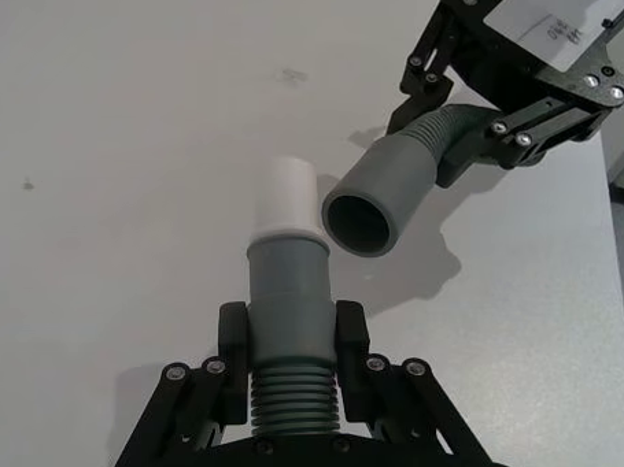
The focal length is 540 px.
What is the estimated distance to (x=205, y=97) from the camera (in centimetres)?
36.9

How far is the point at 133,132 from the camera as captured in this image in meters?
0.33

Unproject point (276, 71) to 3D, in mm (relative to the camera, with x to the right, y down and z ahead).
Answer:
(-27, -121, 410)

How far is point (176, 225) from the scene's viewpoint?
0.928ft

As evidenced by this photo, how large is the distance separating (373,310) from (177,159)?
14.5 centimetres

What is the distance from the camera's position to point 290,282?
0.16 m

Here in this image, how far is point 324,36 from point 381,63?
55 millimetres

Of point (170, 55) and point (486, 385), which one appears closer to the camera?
point (486, 385)

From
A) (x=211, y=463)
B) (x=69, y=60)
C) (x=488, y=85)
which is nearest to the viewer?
(x=211, y=463)

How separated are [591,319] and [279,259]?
0.723 ft

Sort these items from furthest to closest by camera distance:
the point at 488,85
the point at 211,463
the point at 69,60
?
the point at 69,60
the point at 488,85
the point at 211,463

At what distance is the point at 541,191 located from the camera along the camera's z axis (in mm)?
368

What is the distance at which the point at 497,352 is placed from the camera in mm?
277

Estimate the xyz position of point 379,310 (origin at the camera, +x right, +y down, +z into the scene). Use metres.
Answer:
(0.034, 0.039, 0.277)

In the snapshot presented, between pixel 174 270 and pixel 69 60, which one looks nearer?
pixel 174 270

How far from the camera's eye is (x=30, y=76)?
0.34 meters

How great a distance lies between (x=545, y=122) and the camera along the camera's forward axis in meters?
0.22

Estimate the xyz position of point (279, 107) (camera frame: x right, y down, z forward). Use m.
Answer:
(-0.023, -0.088, 0.380)

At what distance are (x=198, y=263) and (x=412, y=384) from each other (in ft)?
0.50

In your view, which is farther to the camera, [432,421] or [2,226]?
[2,226]

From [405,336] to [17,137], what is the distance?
241 millimetres

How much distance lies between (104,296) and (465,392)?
0.17m

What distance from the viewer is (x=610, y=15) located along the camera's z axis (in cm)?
23.7
